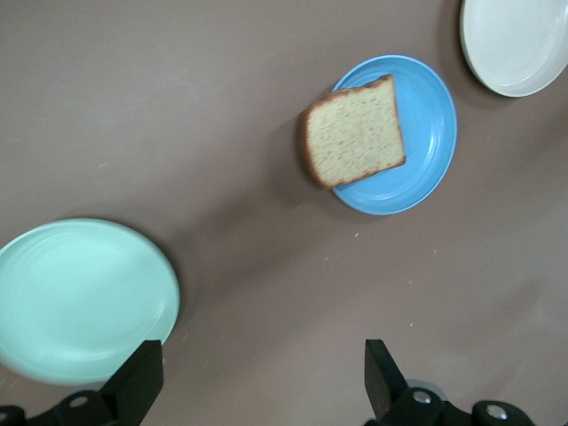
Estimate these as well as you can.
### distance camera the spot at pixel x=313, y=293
49.0cm

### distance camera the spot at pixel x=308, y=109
38.7cm

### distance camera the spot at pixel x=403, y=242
51.2cm

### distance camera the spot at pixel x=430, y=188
46.7cm

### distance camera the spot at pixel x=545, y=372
67.7cm

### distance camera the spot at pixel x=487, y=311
59.4cm

